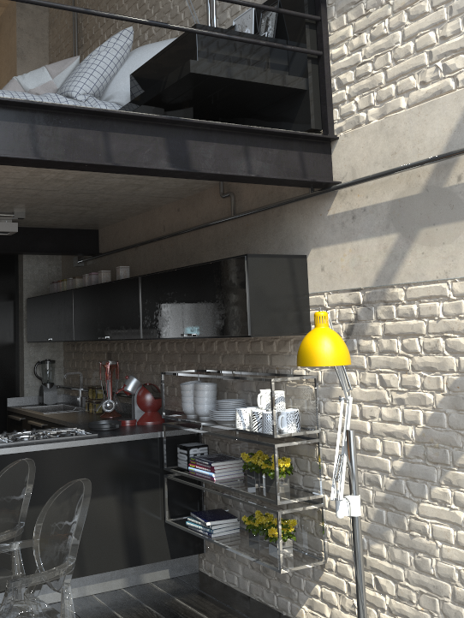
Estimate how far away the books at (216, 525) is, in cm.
447.1
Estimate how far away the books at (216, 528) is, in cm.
446.6
